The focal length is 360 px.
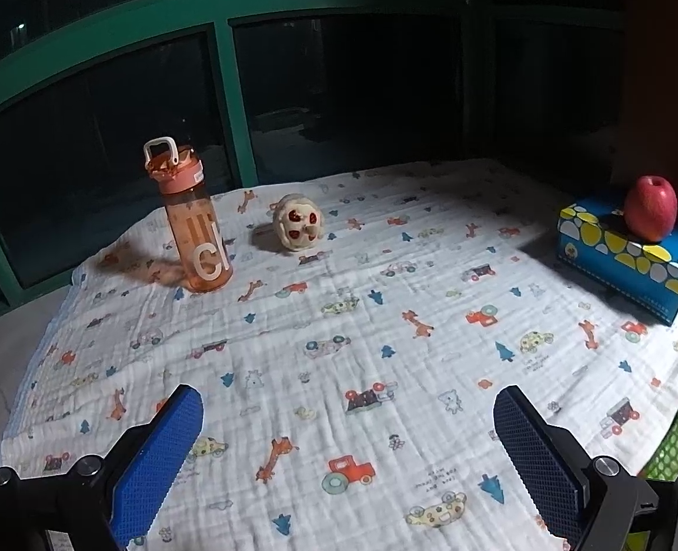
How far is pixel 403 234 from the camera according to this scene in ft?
1.95

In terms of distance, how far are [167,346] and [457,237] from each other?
46.5cm

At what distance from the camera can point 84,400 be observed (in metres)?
0.35

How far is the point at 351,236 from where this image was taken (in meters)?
0.61

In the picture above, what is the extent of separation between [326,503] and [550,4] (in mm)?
952

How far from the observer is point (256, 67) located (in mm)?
613

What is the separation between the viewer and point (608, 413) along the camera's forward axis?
259 mm

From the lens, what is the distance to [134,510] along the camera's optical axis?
61 mm

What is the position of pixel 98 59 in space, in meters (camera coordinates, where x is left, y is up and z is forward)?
(0.439, 0.395, 0.462)

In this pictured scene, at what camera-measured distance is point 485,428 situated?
286 mm

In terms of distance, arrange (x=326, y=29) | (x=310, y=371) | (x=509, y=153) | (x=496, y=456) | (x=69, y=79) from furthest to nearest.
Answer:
1. (x=509, y=153)
2. (x=326, y=29)
3. (x=69, y=79)
4. (x=310, y=371)
5. (x=496, y=456)

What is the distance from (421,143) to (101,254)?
0.78 m

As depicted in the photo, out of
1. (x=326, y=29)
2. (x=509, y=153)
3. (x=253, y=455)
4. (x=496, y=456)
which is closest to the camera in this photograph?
(x=496, y=456)

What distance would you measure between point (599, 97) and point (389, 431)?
75.3 centimetres

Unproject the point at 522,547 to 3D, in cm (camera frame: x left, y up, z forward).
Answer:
(-13.4, -19.9, 18.4)

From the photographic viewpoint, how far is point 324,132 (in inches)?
29.13

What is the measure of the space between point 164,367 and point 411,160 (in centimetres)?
72.6

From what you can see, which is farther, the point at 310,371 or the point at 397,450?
the point at 310,371

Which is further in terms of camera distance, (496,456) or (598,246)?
(598,246)

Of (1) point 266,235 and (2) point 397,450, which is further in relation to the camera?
(1) point 266,235

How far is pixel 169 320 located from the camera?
473mm

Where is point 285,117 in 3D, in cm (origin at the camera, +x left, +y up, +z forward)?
(11.1, 32.4, 69.1)

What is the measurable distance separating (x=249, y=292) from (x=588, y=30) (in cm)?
83.5
